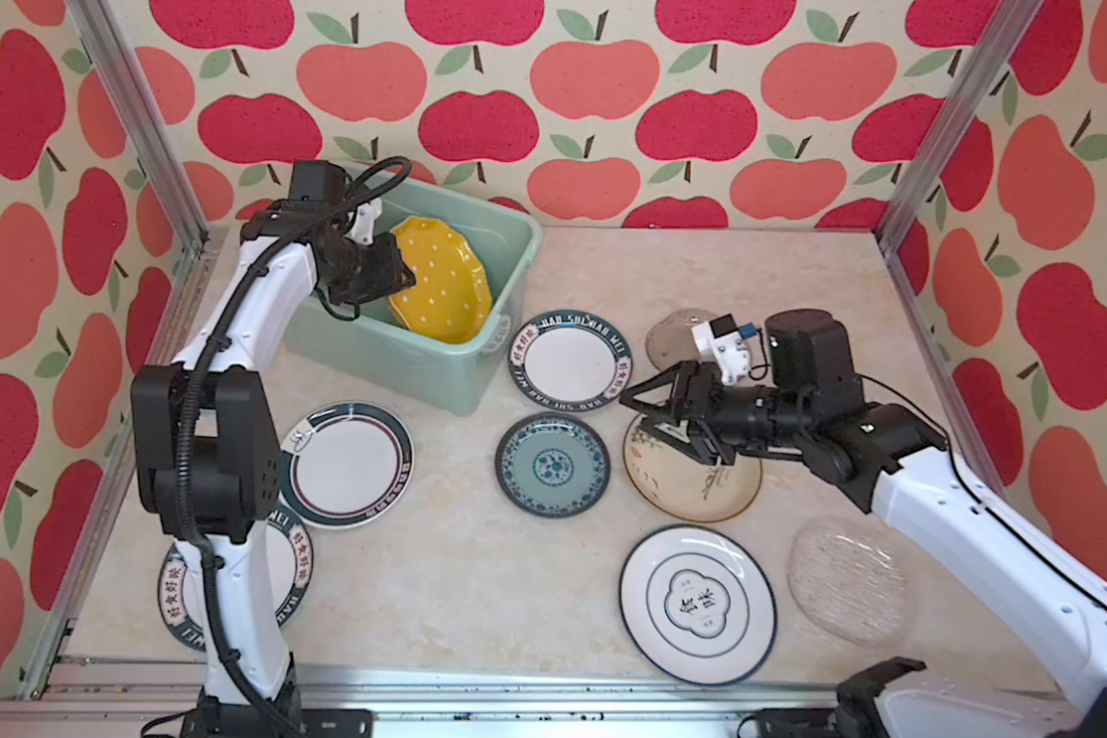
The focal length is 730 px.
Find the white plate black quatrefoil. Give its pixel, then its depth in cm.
(697, 602), 84.6 cm
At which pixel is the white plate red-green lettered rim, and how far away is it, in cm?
(561, 361), 107.4 cm
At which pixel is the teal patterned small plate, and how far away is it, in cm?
(553, 465), 96.0 cm
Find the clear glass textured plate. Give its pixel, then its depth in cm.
(852, 581), 86.9 cm
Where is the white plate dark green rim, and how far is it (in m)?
(356, 462), 0.954 m
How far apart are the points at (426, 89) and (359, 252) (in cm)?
35.3
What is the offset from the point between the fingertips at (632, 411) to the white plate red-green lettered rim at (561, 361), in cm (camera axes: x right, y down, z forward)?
-5.2, -3.0, 29.9
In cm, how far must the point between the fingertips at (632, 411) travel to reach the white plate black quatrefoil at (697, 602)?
25.8
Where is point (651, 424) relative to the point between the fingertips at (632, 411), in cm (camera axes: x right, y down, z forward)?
2.2, 1.6, 1.1
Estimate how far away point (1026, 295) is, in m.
0.954
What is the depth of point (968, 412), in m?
1.071
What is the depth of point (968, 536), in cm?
49.9
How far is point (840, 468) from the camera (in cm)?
57.7
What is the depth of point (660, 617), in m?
0.836
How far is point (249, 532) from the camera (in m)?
0.572
